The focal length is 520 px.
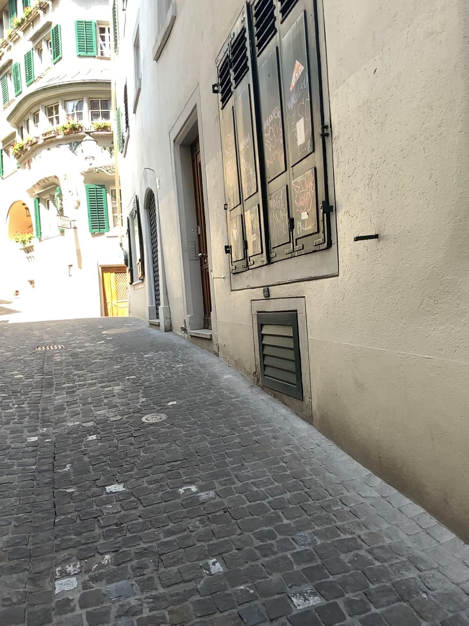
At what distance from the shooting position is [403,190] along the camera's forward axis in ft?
7.54

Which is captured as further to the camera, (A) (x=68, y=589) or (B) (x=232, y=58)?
(B) (x=232, y=58)

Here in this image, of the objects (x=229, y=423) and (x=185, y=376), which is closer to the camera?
(x=229, y=423)

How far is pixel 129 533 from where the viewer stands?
2383mm

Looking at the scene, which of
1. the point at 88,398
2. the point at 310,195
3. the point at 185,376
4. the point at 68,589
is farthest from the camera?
the point at 185,376

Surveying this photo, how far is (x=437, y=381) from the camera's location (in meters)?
2.21

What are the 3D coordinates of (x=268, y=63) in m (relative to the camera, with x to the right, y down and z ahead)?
(0.24, -1.81, 3.81)

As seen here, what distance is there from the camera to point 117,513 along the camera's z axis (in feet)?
8.40

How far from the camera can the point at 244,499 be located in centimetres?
261

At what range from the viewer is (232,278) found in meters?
4.98

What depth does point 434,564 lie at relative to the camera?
2027 millimetres

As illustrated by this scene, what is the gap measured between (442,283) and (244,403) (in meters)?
2.26

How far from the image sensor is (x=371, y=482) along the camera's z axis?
269 cm

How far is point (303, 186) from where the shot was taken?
130 inches

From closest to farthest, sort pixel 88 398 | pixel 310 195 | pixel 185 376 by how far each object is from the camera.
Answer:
pixel 310 195 → pixel 88 398 → pixel 185 376

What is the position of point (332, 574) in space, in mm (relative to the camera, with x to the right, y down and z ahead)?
(372, 1012, 2006)

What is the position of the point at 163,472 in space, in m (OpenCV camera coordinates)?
(-0.41, 0.92, 2.98)

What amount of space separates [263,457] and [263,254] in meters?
1.66

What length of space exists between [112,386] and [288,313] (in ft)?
6.43

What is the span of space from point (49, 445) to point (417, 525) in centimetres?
239

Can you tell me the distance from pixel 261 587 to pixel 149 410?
2.25 m

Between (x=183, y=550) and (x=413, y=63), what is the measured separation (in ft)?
7.40

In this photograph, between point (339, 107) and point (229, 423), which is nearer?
point (339, 107)
